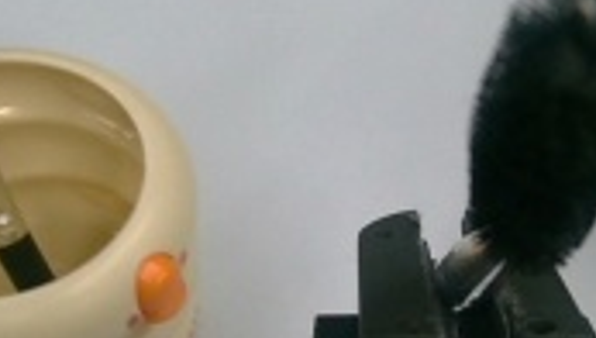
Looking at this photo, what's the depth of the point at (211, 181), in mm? 329
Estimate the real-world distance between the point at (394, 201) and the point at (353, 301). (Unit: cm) 5.5
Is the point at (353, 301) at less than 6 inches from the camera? No.
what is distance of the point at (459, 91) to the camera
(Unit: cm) 37.6
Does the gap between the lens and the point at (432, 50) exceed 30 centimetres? Yes.
